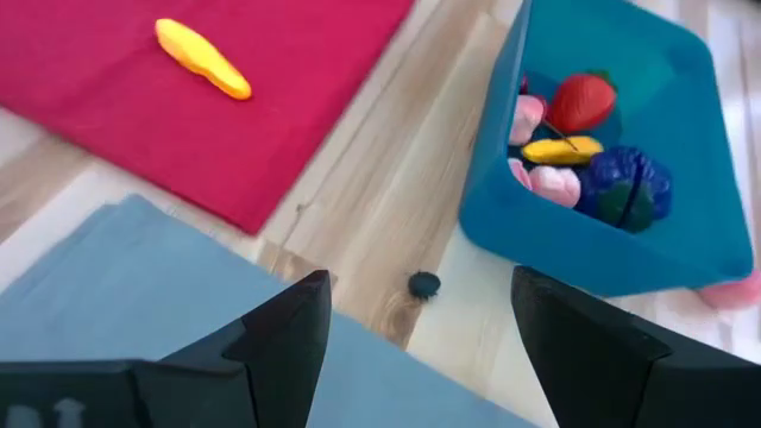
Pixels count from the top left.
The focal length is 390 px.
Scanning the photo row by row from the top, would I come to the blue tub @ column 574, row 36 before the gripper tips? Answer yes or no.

yes

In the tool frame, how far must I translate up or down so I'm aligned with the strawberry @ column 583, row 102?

4.0 cm up

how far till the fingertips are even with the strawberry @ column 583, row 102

17.1 cm

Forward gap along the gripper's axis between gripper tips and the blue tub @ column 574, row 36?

20.4 cm

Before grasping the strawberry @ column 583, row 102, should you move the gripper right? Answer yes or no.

yes

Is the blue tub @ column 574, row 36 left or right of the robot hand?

right

